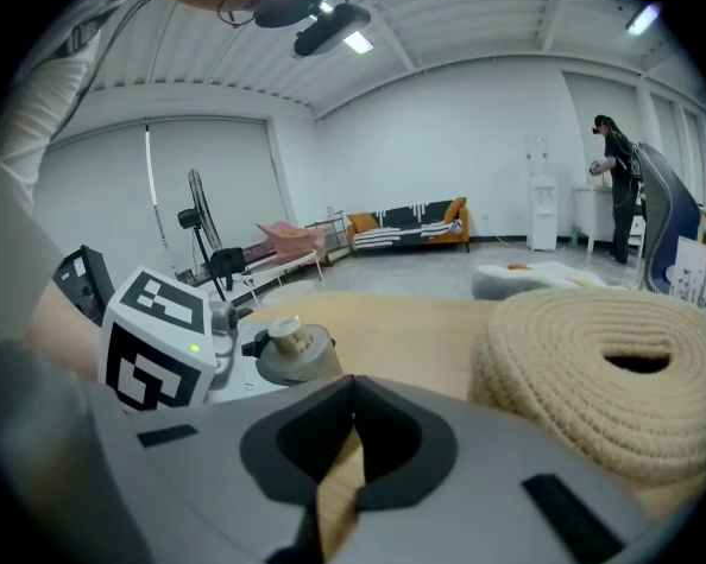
Out of pixel 253,176 and pixel 200,252, closest to the camera is pixel 200,252.
Out of pixel 517,223 and pixel 331,178, closest to the camera is pixel 517,223.
Out of pixel 333,276 and pixel 327,222, closest to the camera is pixel 333,276.
Relative to the camera, the striped sofa at 410,227 sits at a depth of 2.34 metres.
